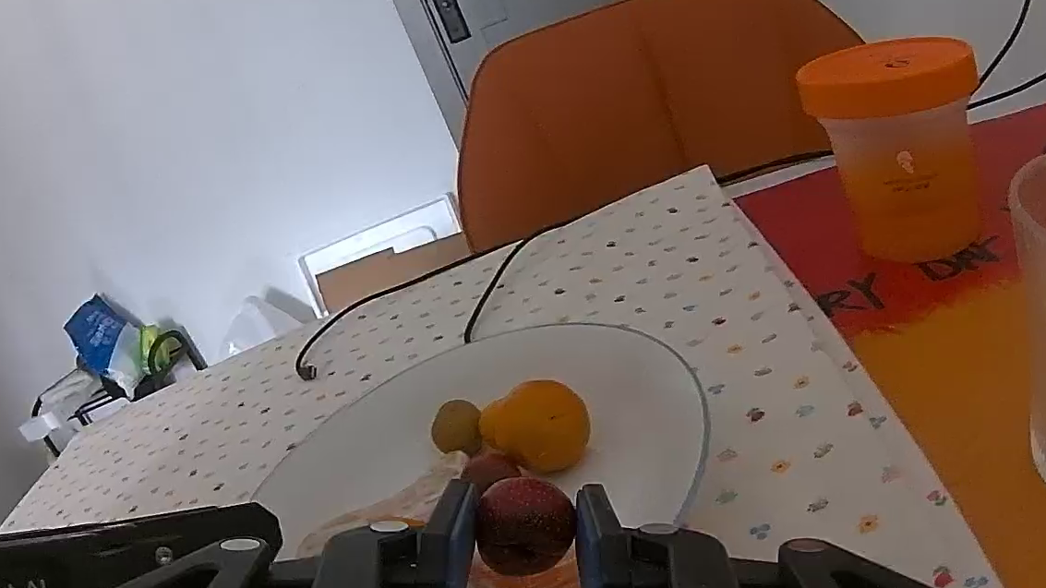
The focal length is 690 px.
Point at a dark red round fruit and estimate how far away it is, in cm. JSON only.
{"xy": [528, 521], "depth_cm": 12.3}
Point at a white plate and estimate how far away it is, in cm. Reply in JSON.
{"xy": [641, 391], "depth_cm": 28.0}
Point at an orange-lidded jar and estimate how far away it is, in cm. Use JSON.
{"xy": [887, 104], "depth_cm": 28.6}
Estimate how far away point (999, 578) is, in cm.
16.6
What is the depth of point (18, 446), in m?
2.129
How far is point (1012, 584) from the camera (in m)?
0.162
